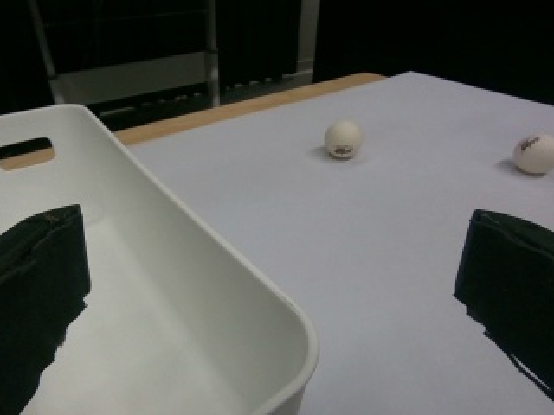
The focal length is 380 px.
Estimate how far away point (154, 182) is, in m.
0.19
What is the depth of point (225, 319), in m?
0.17
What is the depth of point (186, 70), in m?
1.91
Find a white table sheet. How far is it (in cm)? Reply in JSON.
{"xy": [348, 227], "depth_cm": 31.6}
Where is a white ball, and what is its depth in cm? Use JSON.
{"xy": [539, 149], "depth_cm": 36.4}
